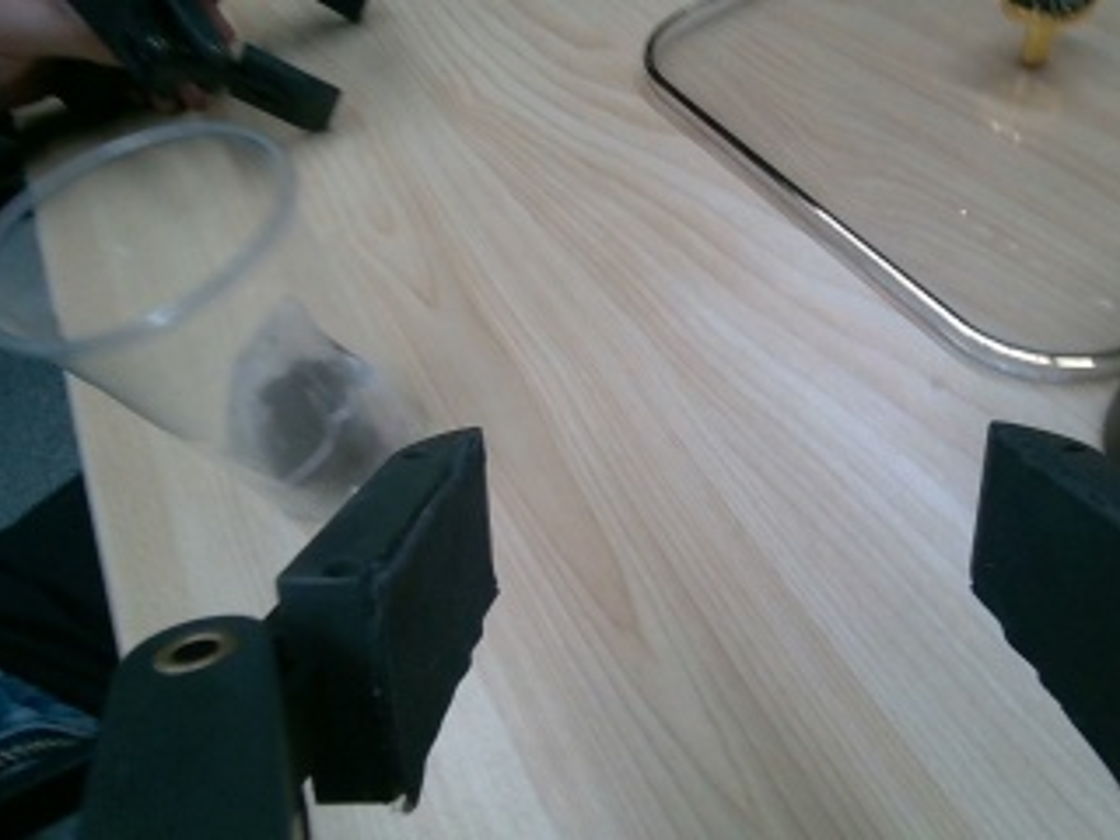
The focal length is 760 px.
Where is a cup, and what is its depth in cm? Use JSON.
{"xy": [138, 267], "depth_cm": 19.4}
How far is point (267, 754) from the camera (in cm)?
5.3
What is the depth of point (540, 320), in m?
0.258
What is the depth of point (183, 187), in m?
0.190
